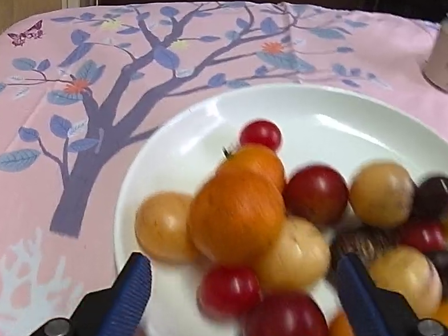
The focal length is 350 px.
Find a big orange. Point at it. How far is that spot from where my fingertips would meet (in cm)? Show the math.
Where the fingertips would meet: pixel (242, 263), depth ≈ 13.1 cm
Big orange: pixel (237, 219), depth ≈ 15.0 cm
Ahead = object depth − fingertip depth = 15.0 − 13.1 = 1.9 cm
Right of the fingertips ≈ -0.2 cm
Down from the fingertips ≈ -1.5 cm
Distance = √(ahead² + right² + down²) = √(1.9² + (-0.2)² + (-1.5)²) = 2.4 cm
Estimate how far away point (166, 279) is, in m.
0.183
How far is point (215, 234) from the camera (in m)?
0.152
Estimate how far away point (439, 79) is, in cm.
38.2
